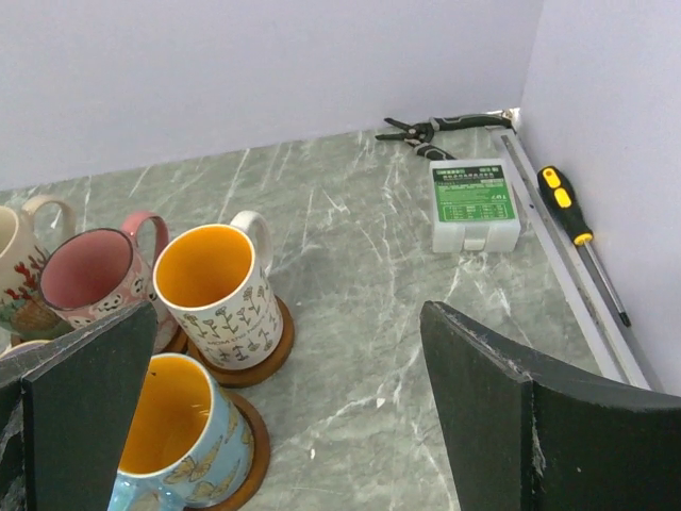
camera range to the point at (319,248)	534 mm
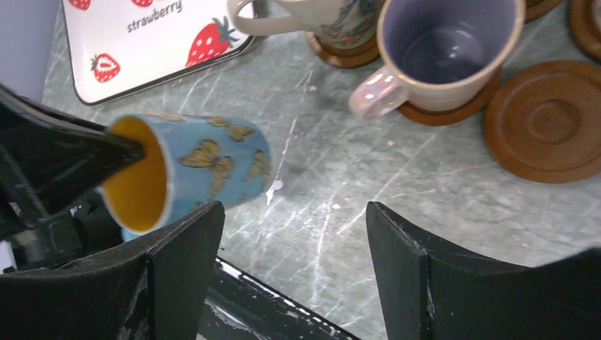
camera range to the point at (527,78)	278 mm
